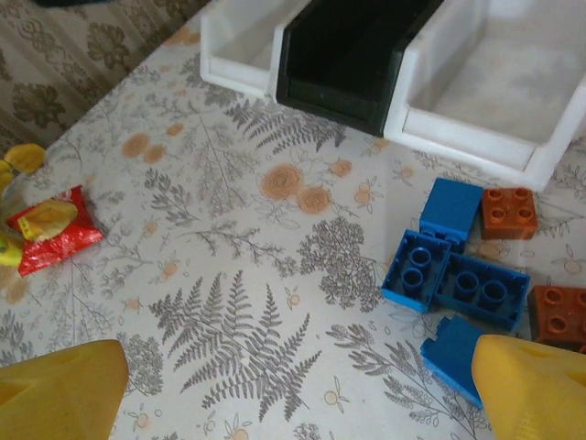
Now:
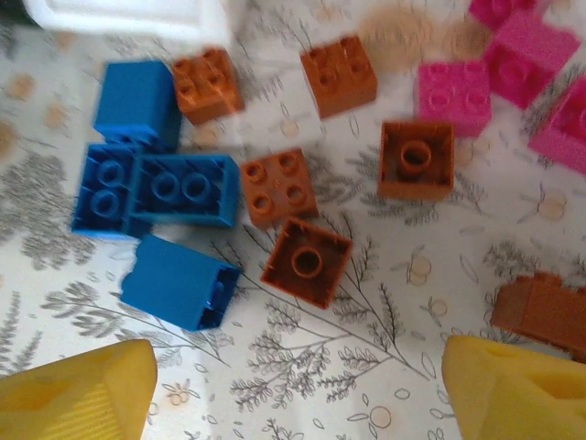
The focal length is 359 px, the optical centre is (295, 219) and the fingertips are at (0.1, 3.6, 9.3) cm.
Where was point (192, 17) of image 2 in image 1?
[518, 166]
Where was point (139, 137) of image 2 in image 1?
[452, 238]
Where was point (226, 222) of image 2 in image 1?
[515, 327]
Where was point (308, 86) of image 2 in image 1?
out of view
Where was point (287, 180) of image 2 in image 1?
[580, 312]
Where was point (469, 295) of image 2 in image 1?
out of view
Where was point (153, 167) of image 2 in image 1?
[455, 262]
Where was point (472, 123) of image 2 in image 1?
out of view
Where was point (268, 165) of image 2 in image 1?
[565, 295]
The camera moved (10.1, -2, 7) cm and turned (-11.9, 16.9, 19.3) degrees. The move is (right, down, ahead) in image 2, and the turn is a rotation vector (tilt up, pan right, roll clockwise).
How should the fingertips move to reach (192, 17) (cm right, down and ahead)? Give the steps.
In image 1: (518, 166)
Lens distortion: small
With the camera's turn undone = (518, 166) rotated by (11.9, -16.9, -19.3) degrees = (363, 47)
Shift in x = 363 − 192 = 171 px
Pixels from centre = 363 − 295 = 68 px
Depth = (focal length × move right − pixels from centre × move ahead) ÷ shift = (359 × 10.1 − 68 × 7) ÷ 171 = (3625.9 − 476) ÷ 171 = 3149.9 ÷ 171 = 18.4 cm
Right of the camera = (x − centre x) × depth ÷ focal length = (192 − 295) × 18.4 ÷ 359 = -5.3 cm
Down from the camera = (y − centre y) × depth ÷ focal length = (17 − 219) × 18.4 ÷ 359 = -10.4 cm
From the fingertips = (right, down, depth) − fingertips = (-5.3, -10.4, 18.4) − (0.1, 3.6, 9.3) = (-5.4, -14.0, 9.1) cm
Would closing now pinch that exact spot? no
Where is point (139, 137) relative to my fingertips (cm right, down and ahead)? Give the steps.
In image 1: (452, 238)
Lens distortion: small
With the camera's turn undone = (452, 238) rotated by (11.9, -16.9, -19.3) degrees = (326, 132)
Shift in x = 326 − 139 = 187 px
Pixels from centre = 326 − 295 = 31 px
Depth = (focal length × move right − pixels from centre × move ahead) ÷ shift = (359 × 10.1 − 31 × 7) ÷ 187 = (3625.9 − 217) ÷ 187 = 3408.9 ÷ 187 = 18.2 cm
Right of the camera = (x − centre x) × depth ÷ focal length = (139 − 295) × 18.2 ÷ 359 = -7.9 cm
Down from the camera = (y − centre y) × depth ÷ focal length = (137 − 219) × 18.2 ÷ 359 = -4.2 cm
From the fingertips = (right, down, depth) − fingertips = (-7.9, -4.2, 18.2) − (0.1, 3.6, 9.3) = (-8.0, -7.8, 8.9) cm
Would closing now pinch that exact spot? no
